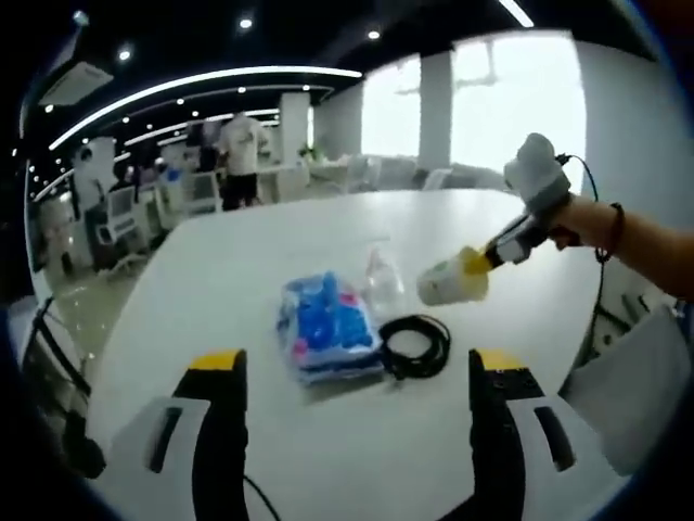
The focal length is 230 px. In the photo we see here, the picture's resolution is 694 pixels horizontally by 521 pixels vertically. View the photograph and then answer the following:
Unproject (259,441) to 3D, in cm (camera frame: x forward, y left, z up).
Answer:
(16.5, 10.1, -19.5)

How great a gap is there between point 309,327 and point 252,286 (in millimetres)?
209

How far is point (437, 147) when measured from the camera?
2724 millimetres

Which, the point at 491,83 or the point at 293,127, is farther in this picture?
the point at 293,127

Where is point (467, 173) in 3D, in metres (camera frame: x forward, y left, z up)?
(2.421, -1.346, 0.976)

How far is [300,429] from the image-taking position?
18.7 cm

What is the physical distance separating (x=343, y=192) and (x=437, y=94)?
1897 mm

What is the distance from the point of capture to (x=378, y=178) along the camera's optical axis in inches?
95.47

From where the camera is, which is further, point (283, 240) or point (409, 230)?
point (409, 230)

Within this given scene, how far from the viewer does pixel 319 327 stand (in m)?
0.281

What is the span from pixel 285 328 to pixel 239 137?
2529 mm

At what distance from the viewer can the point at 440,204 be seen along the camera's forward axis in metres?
1.092

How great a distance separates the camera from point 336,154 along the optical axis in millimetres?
5350

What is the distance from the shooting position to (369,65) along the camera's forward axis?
3447mm

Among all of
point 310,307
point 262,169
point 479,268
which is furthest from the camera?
point 262,169

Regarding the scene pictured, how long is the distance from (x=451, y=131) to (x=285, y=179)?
2.310 meters

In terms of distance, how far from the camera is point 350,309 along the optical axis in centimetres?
33.0
